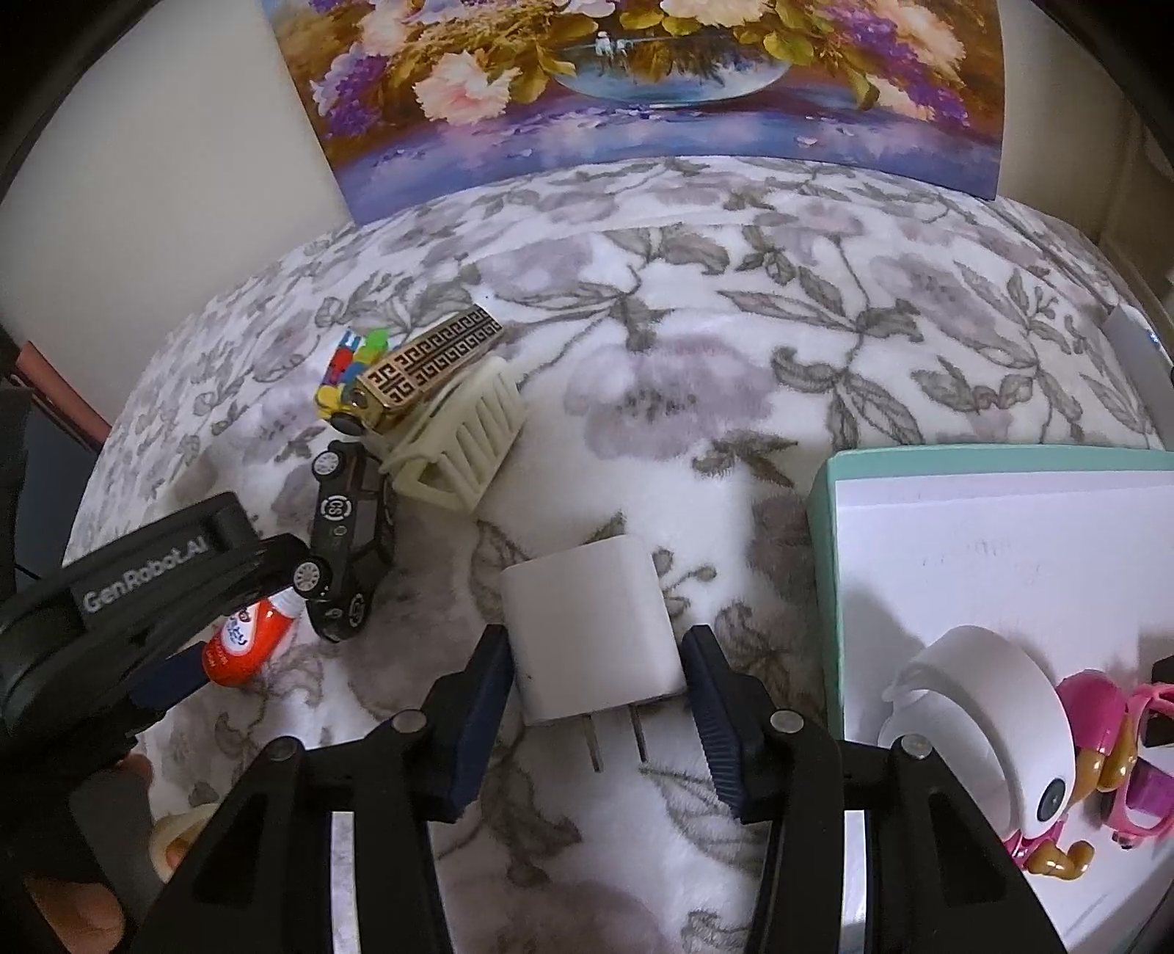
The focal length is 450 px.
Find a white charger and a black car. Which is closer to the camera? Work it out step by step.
White charger: pixel (593, 643), depth ≈ 10.6 cm
Black car: pixel (352, 538), depth ≈ 13.2 cm
Compare the depths: 10.6 < 13.2
Closer to the camera: white charger
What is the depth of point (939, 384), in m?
0.138
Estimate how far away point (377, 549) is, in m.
0.140
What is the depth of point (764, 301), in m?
0.171
